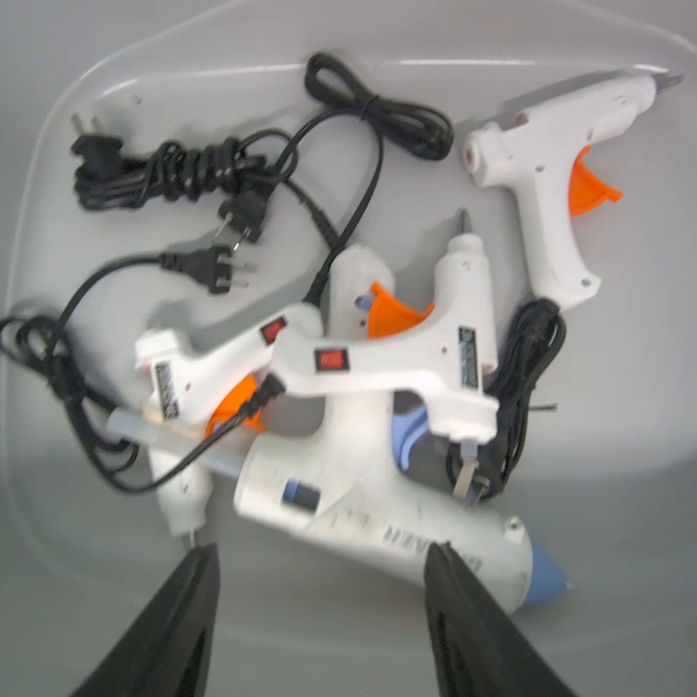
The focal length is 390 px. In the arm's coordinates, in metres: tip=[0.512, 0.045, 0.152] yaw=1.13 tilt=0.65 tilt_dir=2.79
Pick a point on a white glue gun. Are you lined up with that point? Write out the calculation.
White glue gun: at (521, 158)
Where the gripper would land if it went straight down: (333, 496)
Error right in the picture ≈ 0.104 m
Error up in the picture ≈ 0.167 m
Picture right, in the arm's axes = (cos(yaw), sin(yaw)) = (cos(1.13), sin(1.13)) = (0.427, 0.904)
Picture up, in the arm's axes = (-sin(yaw), cos(yaw)) = (-0.904, 0.427)
Move = error right × picture right + error up × picture up = 0.104 × (0.427, 0.904) + 0.167 × (-0.904, 0.427) = (-0.107, 0.165) m
Target = tip + move = (0.512, 0.045) + (-0.107, 0.165) = (0.405, 0.210) m
Distance to move = √((-0.107)² + 0.165²) = 0.197 m
Lined up (within 0.02 m)? 0.197 ≥ 0.02, so no
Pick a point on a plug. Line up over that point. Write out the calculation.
Plug: at (94, 146)
Where the gripper would land if it went straight down: (333, 496)
Error right in the picture ≈ -0.143 m
Error up in the picture ≈ 0.182 m
Picture right, in the arm's axes = (cos(yaw), sin(yaw)) = (cos(1.13), sin(1.13)) = (0.427, 0.904)
Picture up, in the arm's axes = (-sin(yaw), cos(yaw)) = (-0.904, 0.427)
Move = error right × picture right + error up × picture up = -0.143 × (0.427, 0.904) + 0.182 × (-0.904, 0.427) = (-0.226, -0.052) m
Target = tip + move = (0.512, 0.045) + (-0.226, -0.052) = (0.286, -0.007) m
Distance to move = √((-0.226)² + (-0.052)²) = 0.232 m
Lined up before moving (within 0.02 m)? 0.232 ≥ 0.02, so no
